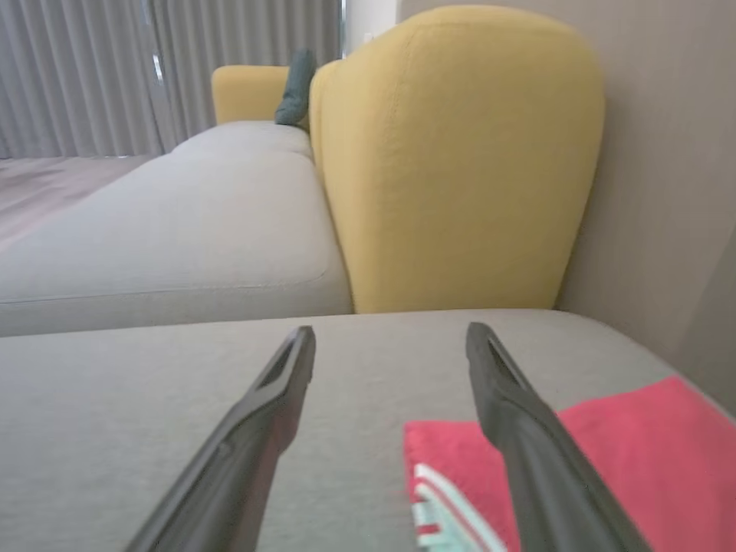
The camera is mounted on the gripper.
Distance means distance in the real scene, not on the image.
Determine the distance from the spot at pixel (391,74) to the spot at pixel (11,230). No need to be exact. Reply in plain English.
Measured in 3D, the distance from the spot at pixel (391,74) to the spot at pixel (11,230) is 2.0 m.

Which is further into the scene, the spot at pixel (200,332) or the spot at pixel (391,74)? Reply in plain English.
From the camera's viewpoint, the farther of the spot at pixel (200,332) and the spot at pixel (391,74) is the spot at pixel (391,74).

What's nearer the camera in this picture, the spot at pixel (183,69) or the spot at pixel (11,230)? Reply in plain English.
Of the spot at pixel (183,69) and the spot at pixel (11,230), the shallower in depth is the spot at pixel (11,230).

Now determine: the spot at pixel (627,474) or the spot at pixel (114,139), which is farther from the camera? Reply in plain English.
Looking at the spot at pixel (627,474) and the spot at pixel (114,139), the one further back is the spot at pixel (114,139).

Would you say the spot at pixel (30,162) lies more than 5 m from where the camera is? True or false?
false

